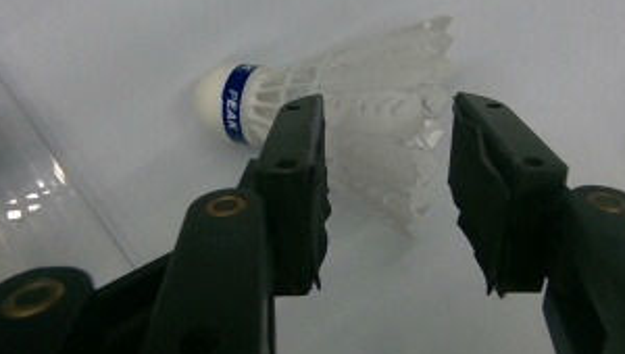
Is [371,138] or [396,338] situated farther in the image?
[396,338]

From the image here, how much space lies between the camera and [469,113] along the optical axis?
0.318ft

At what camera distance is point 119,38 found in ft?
0.552

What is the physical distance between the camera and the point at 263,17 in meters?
0.166

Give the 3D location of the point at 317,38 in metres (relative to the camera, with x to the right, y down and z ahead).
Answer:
(0.002, -0.051, 0.164)

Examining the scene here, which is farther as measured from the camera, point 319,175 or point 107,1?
point 107,1

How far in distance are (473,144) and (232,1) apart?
11.5 cm

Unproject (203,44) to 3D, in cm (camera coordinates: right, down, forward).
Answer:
(-3.9, -4.8, 16.7)

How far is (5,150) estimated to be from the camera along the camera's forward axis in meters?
0.166

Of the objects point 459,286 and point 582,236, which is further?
point 459,286

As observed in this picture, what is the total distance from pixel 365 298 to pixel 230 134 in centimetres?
7.2

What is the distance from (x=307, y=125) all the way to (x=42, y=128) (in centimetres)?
12.0

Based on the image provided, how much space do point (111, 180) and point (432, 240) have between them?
11.4cm

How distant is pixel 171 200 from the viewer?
0.537 feet

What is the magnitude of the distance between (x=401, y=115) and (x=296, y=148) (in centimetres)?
2.3

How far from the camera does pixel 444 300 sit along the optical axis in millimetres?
157

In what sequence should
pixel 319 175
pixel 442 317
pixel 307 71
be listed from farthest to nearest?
pixel 442 317, pixel 307 71, pixel 319 175

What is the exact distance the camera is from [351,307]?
0.158 metres

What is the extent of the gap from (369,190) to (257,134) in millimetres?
51

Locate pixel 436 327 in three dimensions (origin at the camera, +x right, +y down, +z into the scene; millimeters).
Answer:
(43, 52, 156)

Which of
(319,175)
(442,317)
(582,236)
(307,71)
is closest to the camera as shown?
(582,236)

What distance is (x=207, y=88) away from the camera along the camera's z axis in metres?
0.141

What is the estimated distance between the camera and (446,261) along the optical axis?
0.516 feet
